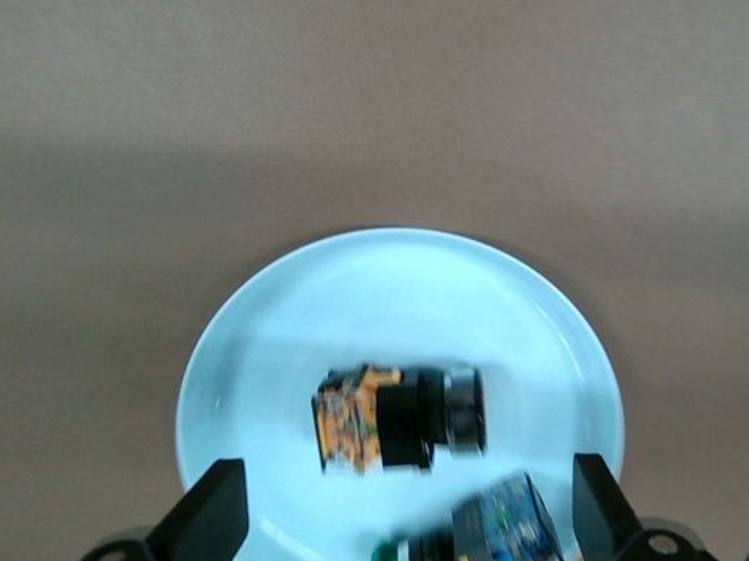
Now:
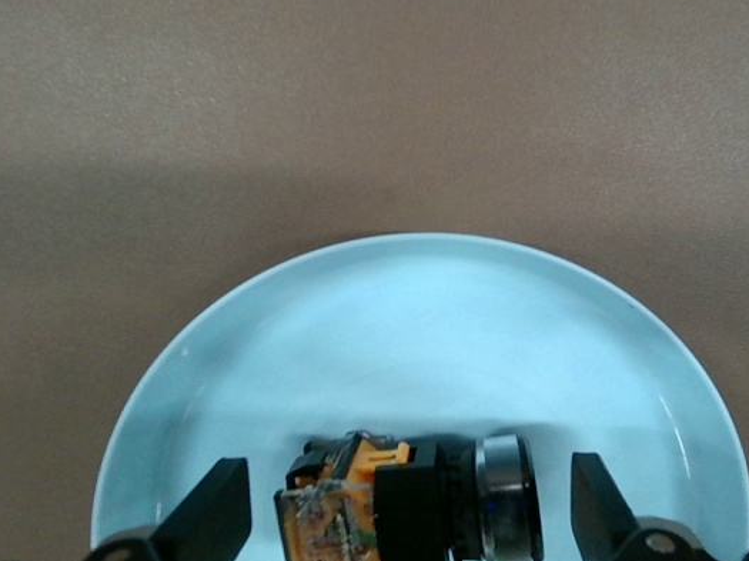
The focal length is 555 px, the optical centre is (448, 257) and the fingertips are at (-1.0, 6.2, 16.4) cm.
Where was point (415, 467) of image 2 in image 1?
[404, 386]
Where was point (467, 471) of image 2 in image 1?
[438, 390]
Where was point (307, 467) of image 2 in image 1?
[331, 384]
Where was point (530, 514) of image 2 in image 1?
[478, 418]
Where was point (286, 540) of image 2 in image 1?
[318, 428]
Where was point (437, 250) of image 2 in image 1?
[410, 240]
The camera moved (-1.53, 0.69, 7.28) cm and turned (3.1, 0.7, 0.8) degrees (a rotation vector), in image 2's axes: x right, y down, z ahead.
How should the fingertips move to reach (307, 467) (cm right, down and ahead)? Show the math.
In image 1: (331, 384)
Lens distortion: small
Without the rotation = (331, 384) rotated by (-3.1, -0.7, -0.8) degrees = (324, 418)
Disparity in y = 418 - 467 = -49 px
Pixels from centre = 418 - 257 = 161 px
Depth = (focal length * move down - pixels from centre * move ahead) / disparity = (555 * 0.69 - 161 * 7.28) / (-49) = (382.95 - 1172.08) / (-49) = -789.13 / (-49) = 16.1 cm
Right of the camera = (x - centre x) * depth / focal length = (307 - 448) * 16.1 / 555 = -4.1 cm
Down from the camera = (y - centre y) * depth / focal length = (467 - 257) * 16.1 / 555 = 6.1 cm
From the fingertips = (right, down, depth) - fingertips = (-4.1, 6.1, 16.1) - (-1.0, 6.2, 16.4) = (-3.1, -0.1, -0.3) cm
Would closing now pinch that exact spot? maybe
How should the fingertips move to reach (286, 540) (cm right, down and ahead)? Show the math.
In image 1: (318, 428)
Lens distortion: small
Without the rotation = (318, 428) rotated by (-3.1, -0.7, -0.8) degrees = (311, 464)
Disparity in y = 464 - 540 = -76 px
Pixels from centre = 464 - 257 = 207 px
Depth = (focal length * move down - pixels from centre * move ahead) / disparity = (555 * 0.69 - 207 * 7.28) / (-76) = (382.95 - 1506.96) / (-76) = -1124.01 / (-76) = 14.8 cm
Right of the camera = (x - centre x) * depth / focal length = (286 - 448) * 14.8 / 555 = -4.3 cm
Down from the camera = (y - centre y) * depth / focal length = (540 - 257) * 14.8 / 555 = 7.5 cm
From the fingertips = (right, down, depth) - fingertips = (-4.3, 7.5, 14.8) - (-1.0, 6.2, 16.4) = (-3.3, 1.3, -1.6) cm
Would closing now pinch that exact spot? maybe
